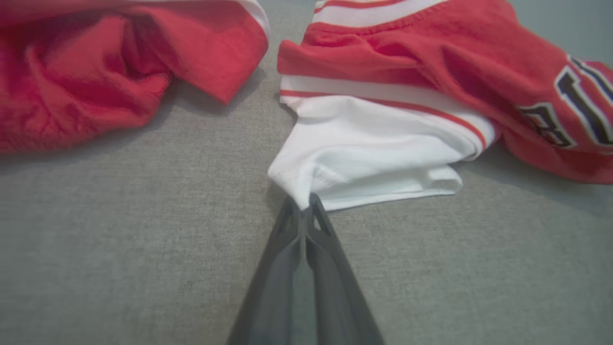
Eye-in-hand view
the point at (260,184) camera distance	0.121 meters
distance the point at (260,184) to the point at (87,19)	0.105 meters
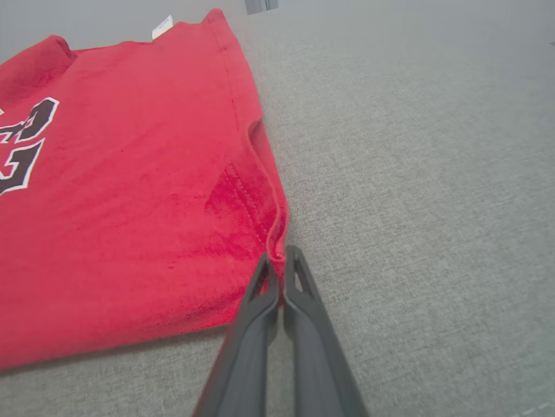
the point at (124,346) camera distance	0.110 meters
distance the point at (413,246) to the point at (506,293)	0.038 meters
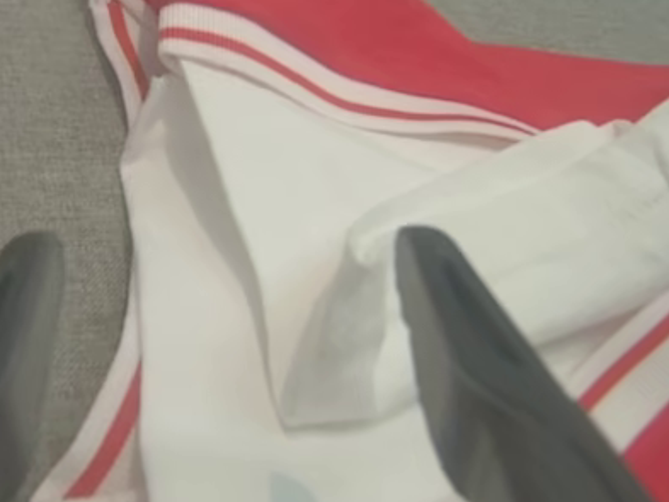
the point at (176,329) camera distance	0.157 meters
distance the point at (543,279) to the point at (506,87)	0.071 meters
